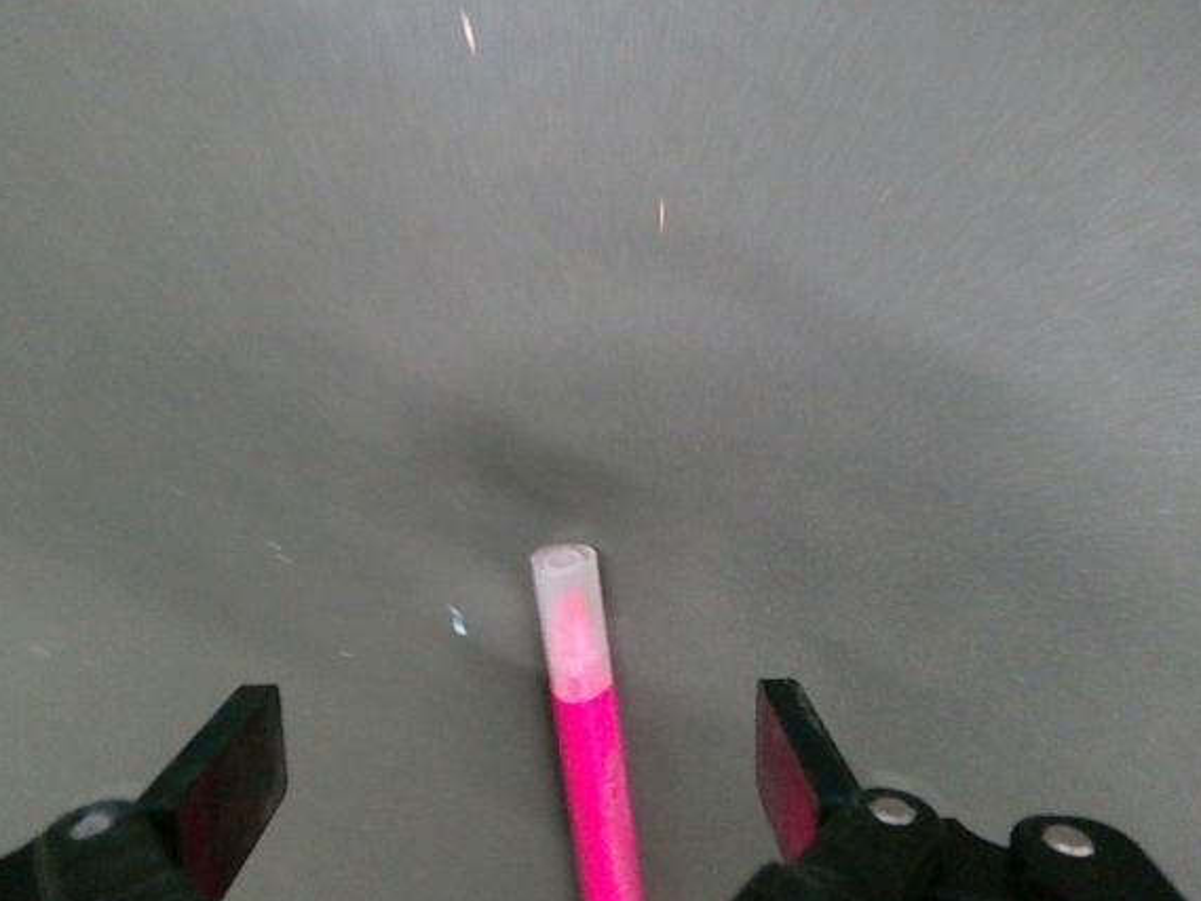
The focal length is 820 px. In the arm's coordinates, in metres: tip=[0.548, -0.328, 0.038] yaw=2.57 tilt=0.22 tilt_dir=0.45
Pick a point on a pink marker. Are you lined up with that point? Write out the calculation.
Pink marker: at (589, 745)
Going straight down, the gripper lands at: (547, 647)
Gap right in the picture ≈ 0.009 m
Gap up in the picture ≈ -0.027 m
Picture right, in the arm's axes = (cos(yaw), sin(yaw)) = (cos(2.57), sin(2.57)) = (-0.841, 0.541)
Picture up, in the arm's axes = (-sin(yaw), cos(yaw)) = (-0.541, -0.841)
Move = gap right × picture right + gap up × picture up = 0.009 × (-0.841, 0.541) + (-0.027) × (-0.541, -0.841) = (0.007, 0.028) m
New position = tip + move = (0.548, -0.328) + (0.007, 0.028) = (0.555, -0.300) m
Length of the move = √(0.007² + 0.028²) = 0.029 m
Lined up (within 0.02 m)? 0.029 ≥ 0.02, so no
